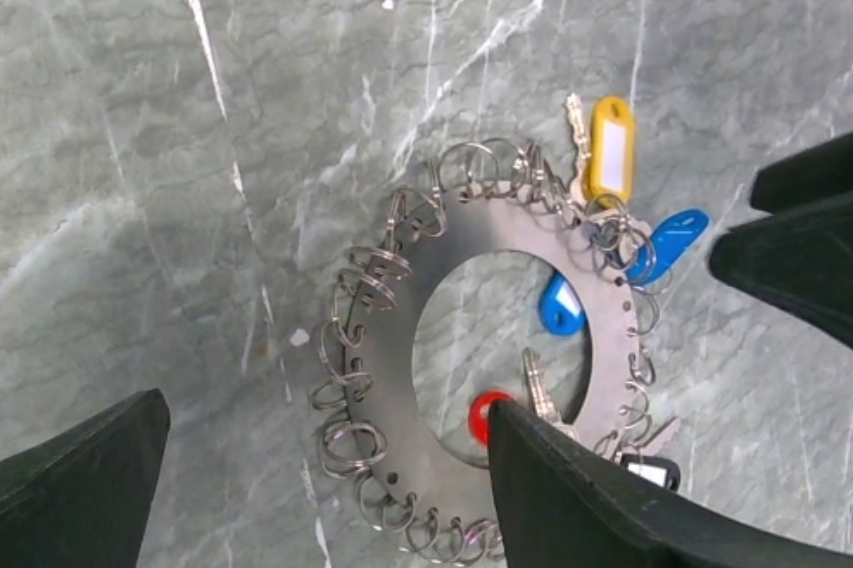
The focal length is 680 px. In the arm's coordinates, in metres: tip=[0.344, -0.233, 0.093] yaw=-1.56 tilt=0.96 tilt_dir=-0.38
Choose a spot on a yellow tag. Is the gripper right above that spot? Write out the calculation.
Yellow tag: at (615, 126)
Going straight down, the gripper lands at: (217, 377)
Error right in the picture ≈ 0.168 m
Error up in the picture ≈ 0.101 m
Picture right, in the arm's axes = (cos(yaw), sin(yaw)) = (cos(-1.56), sin(-1.56)) = (0.011, -1.000)
Picture up, in the arm's axes = (-sin(yaw), cos(yaw)) = (1.000, 0.011)
Move = error right * picture right + error up * picture up = 0.168 * (0.011, -1.000) + 0.101 * (1.000, 0.011) = (0.103, -0.167) m
Target = tip + move = (0.344, -0.233) + (0.103, -0.167) = (0.447, -0.400) m
Distance to move = sqrt(0.103^2 + (-0.167)^2) = 0.196 m
Lined up (within 0.02 m)? 0.196 >= 0.02, so no
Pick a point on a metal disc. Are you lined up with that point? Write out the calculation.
Metal disc: at (487, 225)
Going straight down, the gripper lands at: (217, 377)
Error right in the picture ≈ 0.104 m
Error up in the picture ≈ 0.056 m
Picture right, in the arm's axes = (cos(yaw), sin(yaw)) = (cos(-1.56), sin(-1.56)) = (0.011, -1.000)
Picture up, in the arm's axes = (-sin(yaw), cos(yaw)) = (1.000, 0.011)
Move = error right * picture right + error up * picture up = 0.104 * (0.011, -1.000) + 0.056 * (1.000, 0.011) = (0.057, -0.103) m
Target = tip + move = (0.344, -0.233) + (0.057, -0.103) = (0.401, -0.336) m
Distance to move = sqrt(0.057^2 + (-0.103)^2) = 0.118 m
Lined up (within 0.02 m)? 0.118 >= 0.02, so no
